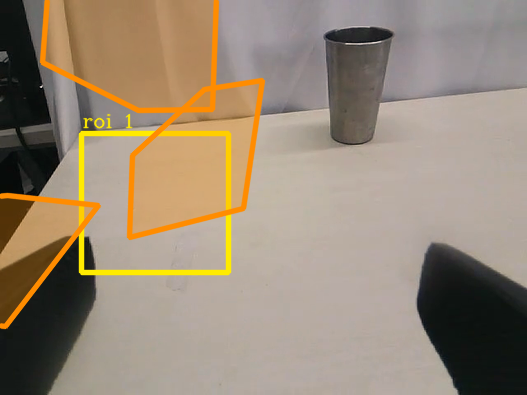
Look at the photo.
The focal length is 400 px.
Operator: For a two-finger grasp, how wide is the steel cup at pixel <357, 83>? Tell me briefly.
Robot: I'd put it at 71 millimeters.
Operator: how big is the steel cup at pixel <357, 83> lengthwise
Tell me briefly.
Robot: 159 millimeters.
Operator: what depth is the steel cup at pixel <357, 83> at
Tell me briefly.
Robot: Depth: 512 millimeters.
